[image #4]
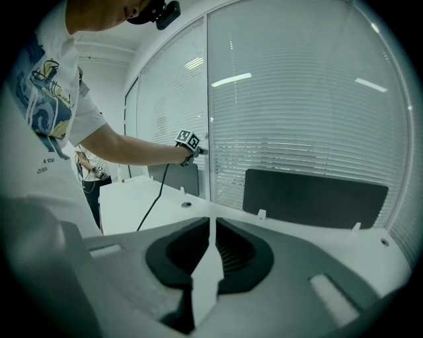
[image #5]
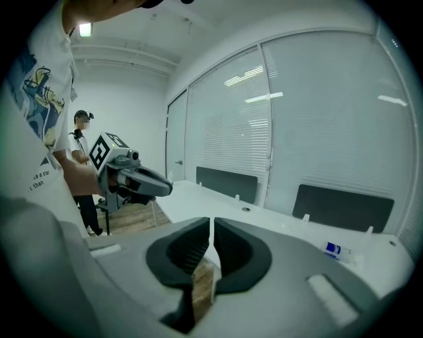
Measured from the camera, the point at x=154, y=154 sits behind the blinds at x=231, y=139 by 121.1 cm.
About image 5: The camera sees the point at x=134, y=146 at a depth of 184.4 cm.
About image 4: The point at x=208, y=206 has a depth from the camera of 58.6 cm.
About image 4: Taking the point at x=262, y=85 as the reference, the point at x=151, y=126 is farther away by 55.2 cm.
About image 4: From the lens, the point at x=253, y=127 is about 43.5 cm away.
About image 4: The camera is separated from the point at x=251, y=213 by 48.0 cm.
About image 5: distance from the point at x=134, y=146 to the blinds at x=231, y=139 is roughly 210.3 cm
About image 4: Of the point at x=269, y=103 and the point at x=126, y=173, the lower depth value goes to the point at x=269, y=103.
